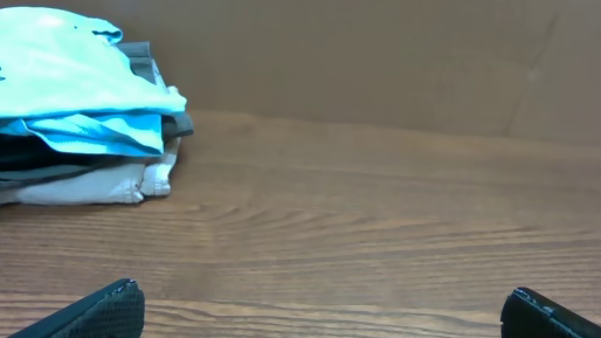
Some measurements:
Input: How far does the point at column 21, row 4 lie from the point of view of this shot in millimetres?
Output: 534 mm
Input: For the point at column 432, row 111 and the point at column 138, row 117, which is farther from the camera?
Output: The point at column 432, row 111
Input: Tell me by how much the point at column 485, row 9 is farther from the camera than the point at column 564, row 298. [millimetres]
Output: 198 mm
Input: Would the point at column 147, row 331 be more than 500 mm from the camera in this shot? Write 1 for yes and 0 for no.
Output: 0
Input: Report the point-to-point distance between the point at column 138, row 117 and the point at column 432, row 111. [millimetres]
Output: 439 mm
Input: Camera distance of the point at column 505, row 133 in millimetres?
Output: 626 mm
Input: The point at column 564, row 298 to the point at column 505, row 133, how far in millimetres?
Output: 370 mm
Input: Tell me the distance between the point at column 485, row 9 and the point at column 21, row 4. [millimetres]
Output: 640 mm
